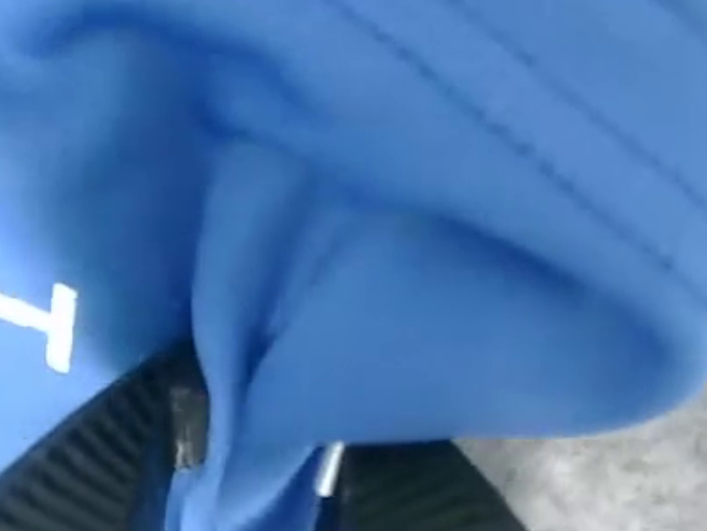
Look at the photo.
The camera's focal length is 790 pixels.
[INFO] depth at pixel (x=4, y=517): 88 millimetres
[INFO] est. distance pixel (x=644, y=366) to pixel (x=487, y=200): 32 millimetres
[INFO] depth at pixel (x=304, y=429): 110 millimetres
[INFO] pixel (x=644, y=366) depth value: 110 millimetres
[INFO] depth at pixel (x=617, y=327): 108 millimetres
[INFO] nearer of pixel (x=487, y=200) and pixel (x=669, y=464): pixel (x=487, y=200)
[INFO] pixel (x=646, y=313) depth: 106 millimetres
